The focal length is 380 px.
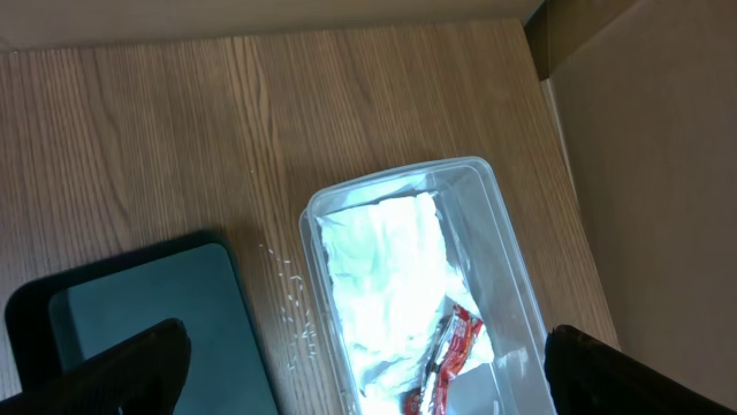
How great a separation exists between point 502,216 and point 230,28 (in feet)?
1.206

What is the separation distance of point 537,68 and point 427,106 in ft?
0.722

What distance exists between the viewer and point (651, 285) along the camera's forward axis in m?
0.428

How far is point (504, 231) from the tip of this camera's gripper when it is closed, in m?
0.294

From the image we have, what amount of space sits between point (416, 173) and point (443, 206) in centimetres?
10.0

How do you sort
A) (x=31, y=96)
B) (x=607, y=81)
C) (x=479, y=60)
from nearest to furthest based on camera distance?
(x=31, y=96), (x=607, y=81), (x=479, y=60)

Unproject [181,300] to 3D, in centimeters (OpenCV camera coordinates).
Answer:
(-18.9, 9.1, 37.3)

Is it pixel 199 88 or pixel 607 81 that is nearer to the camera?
pixel 199 88

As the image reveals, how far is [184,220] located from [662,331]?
1.788 ft

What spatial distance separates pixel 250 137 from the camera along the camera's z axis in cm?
42.3

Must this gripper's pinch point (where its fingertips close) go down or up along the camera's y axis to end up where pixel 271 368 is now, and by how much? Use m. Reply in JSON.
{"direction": "down", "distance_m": 0.130}

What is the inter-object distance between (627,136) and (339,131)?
341mm

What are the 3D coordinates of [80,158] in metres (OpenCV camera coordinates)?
(-0.296, -0.052, 0.378)

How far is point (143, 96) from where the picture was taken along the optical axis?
1.326ft

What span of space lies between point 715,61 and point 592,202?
20.2 cm

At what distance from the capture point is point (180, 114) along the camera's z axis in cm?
41.0

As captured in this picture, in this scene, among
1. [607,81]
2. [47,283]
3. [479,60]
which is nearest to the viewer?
[47,283]

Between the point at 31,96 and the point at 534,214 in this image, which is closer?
the point at 31,96

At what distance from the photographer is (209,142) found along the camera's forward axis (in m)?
0.412

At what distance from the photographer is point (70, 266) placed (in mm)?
359

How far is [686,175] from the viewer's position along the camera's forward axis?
1.239 ft

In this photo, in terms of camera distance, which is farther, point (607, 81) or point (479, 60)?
point (479, 60)

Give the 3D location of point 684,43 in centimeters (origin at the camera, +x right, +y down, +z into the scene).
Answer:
(31.2, -16.4, 36.7)

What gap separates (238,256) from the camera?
39.7 centimetres

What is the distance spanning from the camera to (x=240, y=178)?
1.353 ft

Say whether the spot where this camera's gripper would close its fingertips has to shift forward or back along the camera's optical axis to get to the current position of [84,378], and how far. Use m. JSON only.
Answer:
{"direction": "back", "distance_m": 0.032}

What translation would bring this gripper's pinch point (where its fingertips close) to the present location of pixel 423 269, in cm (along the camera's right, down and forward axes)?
(5.8, 3.1, 30.6)
